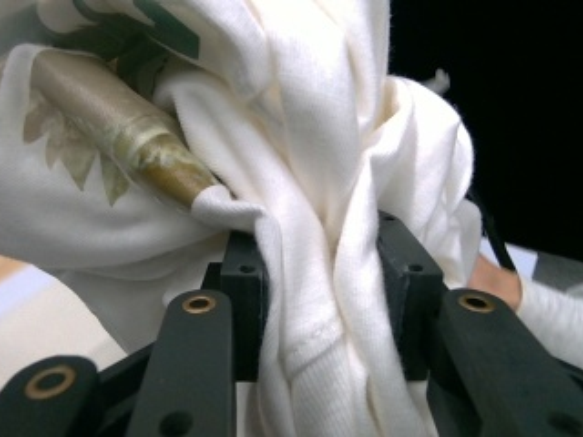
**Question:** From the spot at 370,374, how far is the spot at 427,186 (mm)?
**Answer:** Approximately 48 mm

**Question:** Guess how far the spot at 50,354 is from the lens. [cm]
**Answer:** Approximately 35 cm

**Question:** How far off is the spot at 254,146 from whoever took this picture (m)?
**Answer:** Approximately 0.09 m

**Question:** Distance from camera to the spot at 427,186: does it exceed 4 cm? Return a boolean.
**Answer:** True

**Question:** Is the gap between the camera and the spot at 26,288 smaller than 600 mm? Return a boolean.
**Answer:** True

